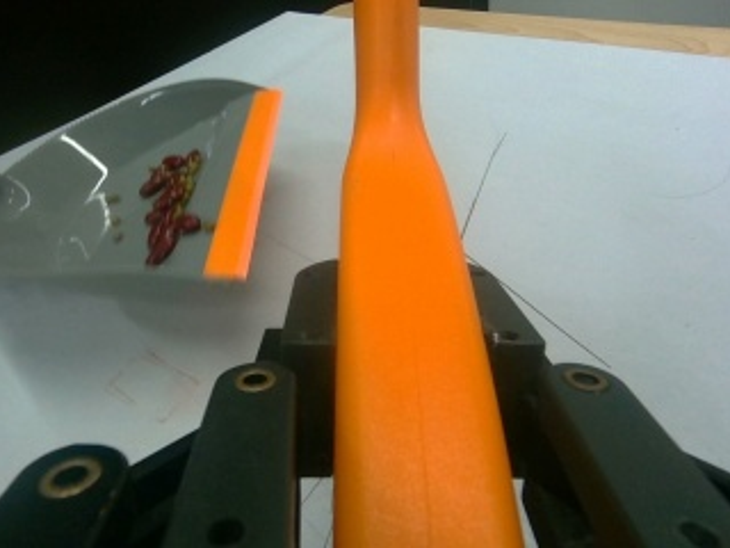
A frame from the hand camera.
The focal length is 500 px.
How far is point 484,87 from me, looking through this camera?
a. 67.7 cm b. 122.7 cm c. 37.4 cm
c
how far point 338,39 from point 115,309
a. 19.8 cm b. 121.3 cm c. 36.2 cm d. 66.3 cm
c
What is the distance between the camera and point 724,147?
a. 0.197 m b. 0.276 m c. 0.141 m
b
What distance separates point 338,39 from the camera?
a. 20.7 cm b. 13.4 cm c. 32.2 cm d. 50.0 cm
d
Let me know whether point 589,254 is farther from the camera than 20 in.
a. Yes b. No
b
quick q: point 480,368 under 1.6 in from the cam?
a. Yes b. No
b
